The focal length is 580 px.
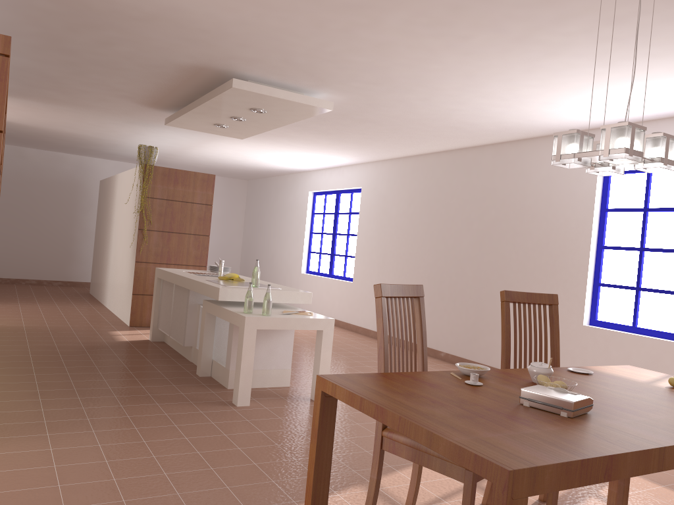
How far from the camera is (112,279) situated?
8401 millimetres

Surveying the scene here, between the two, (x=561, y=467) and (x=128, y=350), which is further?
(x=128, y=350)

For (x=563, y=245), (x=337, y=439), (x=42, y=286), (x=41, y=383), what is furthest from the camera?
(x=42, y=286)

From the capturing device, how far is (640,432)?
5.53 ft

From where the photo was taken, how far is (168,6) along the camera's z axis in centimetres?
339

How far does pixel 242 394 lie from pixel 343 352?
2.72 m

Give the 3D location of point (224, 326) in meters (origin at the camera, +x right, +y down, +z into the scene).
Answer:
(-0.93, 0.61, 4.81)

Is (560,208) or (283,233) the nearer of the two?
(560,208)

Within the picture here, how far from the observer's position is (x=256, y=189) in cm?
1231

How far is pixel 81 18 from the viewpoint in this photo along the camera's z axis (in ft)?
12.2

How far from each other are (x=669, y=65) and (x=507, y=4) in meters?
1.33

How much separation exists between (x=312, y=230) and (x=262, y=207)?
2.11 m

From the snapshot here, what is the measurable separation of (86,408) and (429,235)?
15.1 feet

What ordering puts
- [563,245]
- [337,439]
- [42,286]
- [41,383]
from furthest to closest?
[42,286], [563,245], [41,383], [337,439]

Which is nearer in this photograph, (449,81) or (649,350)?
(449,81)

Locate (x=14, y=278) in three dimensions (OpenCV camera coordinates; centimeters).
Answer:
(-588, 47, 1064)

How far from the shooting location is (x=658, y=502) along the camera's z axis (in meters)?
3.11

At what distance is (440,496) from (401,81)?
294 cm

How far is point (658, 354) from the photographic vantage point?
183 inches

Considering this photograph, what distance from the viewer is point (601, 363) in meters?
5.08

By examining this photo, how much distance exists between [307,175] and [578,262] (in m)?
5.81

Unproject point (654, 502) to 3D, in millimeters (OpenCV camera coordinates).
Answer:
(1688, 1331, 3103)

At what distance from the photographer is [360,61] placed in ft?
13.3
